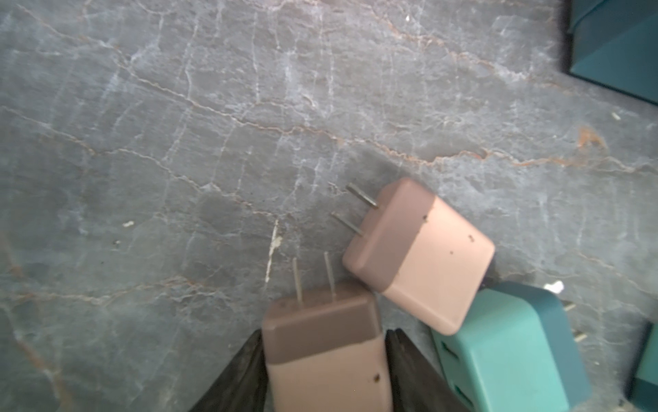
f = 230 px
How far left or right of the fingertips is the dusty pink rounded-cube plastic plug at column 320, row 360? Answer in centimeters.

0.2 centimeters left

